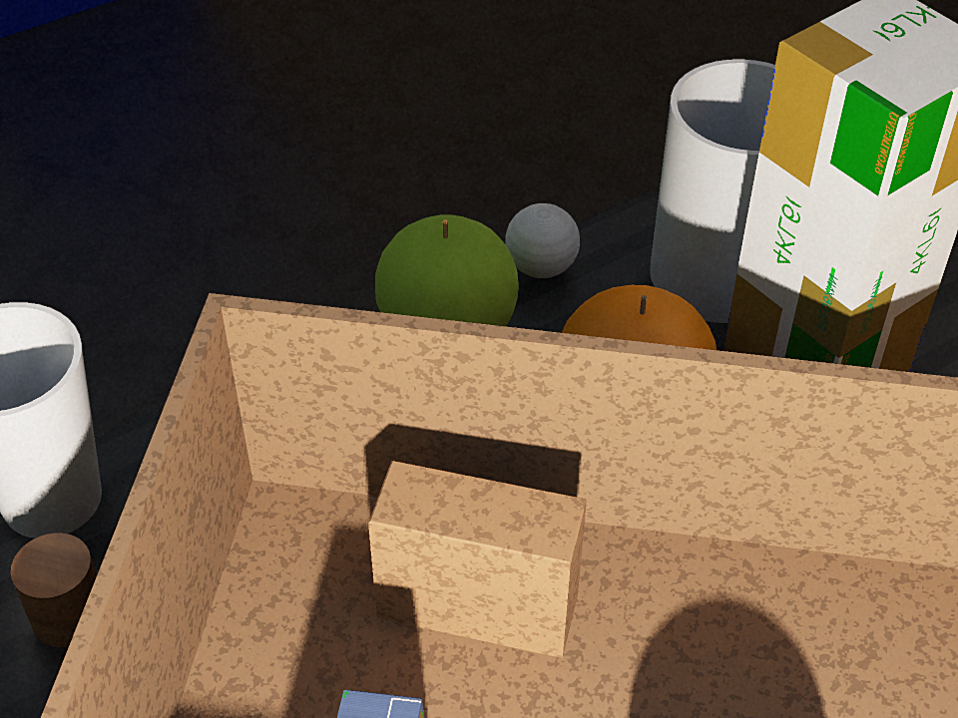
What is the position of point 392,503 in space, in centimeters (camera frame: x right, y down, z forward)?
(-3.5, 5.9, 59.1)

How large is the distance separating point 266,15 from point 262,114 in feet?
0.82

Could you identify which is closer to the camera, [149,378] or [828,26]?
[828,26]

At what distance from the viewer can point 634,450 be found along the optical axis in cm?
63.0

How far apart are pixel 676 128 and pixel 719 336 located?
0.12 m

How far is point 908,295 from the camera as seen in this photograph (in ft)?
2.15

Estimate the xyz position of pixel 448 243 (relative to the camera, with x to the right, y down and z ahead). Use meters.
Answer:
(-0.015, -0.056, 0.707)

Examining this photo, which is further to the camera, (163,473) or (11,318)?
(11,318)

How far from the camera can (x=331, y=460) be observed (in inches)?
26.31

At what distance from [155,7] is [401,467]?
1.85m

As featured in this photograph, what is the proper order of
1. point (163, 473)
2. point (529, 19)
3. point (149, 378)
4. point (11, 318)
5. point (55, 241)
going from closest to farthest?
point (163, 473) < point (11, 318) < point (149, 378) < point (55, 241) < point (529, 19)

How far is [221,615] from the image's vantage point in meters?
0.64

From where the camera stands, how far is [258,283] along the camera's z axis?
6.146 ft

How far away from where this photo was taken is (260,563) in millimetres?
657

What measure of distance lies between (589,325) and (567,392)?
71 millimetres

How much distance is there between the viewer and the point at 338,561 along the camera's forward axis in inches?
25.90

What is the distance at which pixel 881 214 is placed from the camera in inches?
23.08
